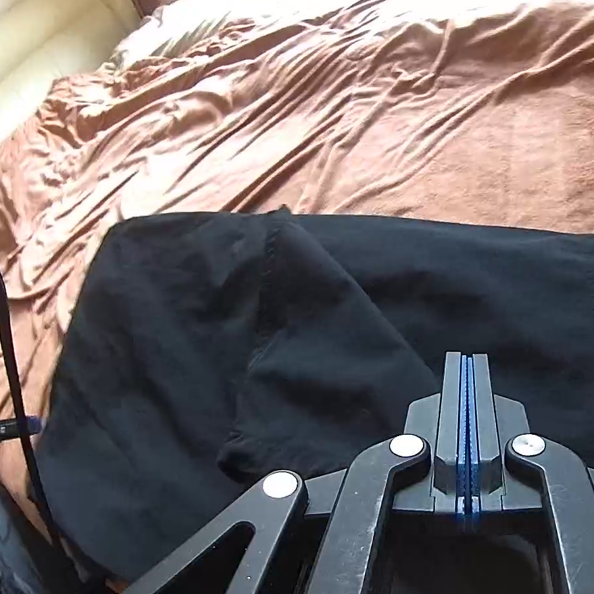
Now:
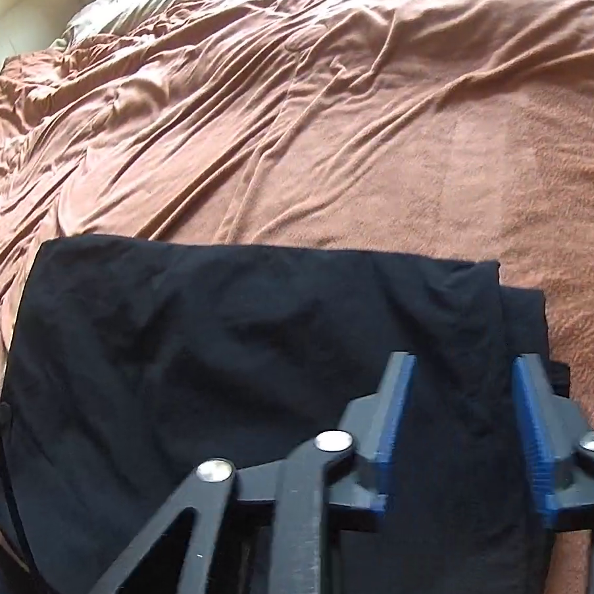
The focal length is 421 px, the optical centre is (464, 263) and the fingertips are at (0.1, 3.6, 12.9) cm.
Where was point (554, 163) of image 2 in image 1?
out of view
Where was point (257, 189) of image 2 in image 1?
[332, 172]
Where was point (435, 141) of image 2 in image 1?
[497, 127]
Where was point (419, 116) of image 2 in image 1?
[480, 108]
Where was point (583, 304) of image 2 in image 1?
out of view
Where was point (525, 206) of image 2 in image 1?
[585, 175]
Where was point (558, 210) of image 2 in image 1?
out of view
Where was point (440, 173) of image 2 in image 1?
[505, 152]
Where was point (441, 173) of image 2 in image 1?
[505, 152]
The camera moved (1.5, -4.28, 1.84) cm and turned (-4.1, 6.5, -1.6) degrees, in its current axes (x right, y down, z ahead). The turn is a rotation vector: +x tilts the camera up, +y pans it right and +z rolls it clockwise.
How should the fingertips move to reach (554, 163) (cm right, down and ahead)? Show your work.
Same point in image 1: out of view, so can't triangulate
Depth by eye: about 28.3 cm
Right of the camera: about 6.3 cm
Down from the camera: about -7.0 cm
From the fingertips = (right, down, depth) - fingertips = (6.3, -7.0, 28.3) - (0.1, 3.6, 12.9) = (6.2, -10.6, 15.4) cm
Would closing now pinch that exact spot? no
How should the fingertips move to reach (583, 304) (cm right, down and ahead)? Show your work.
Same point in image 1: out of view, so can't triangulate
Depth by eye: about 22.4 cm
Right of the camera: about 6.5 cm
Down from the camera: about 2.2 cm
From the fingertips = (right, down, depth) - fingertips = (6.5, 2.2, 22.4) - (0.1, 3.6, 12.9) = (6.4, -1.4, 9.5) cm
Would closing now pinch that exact spot? no
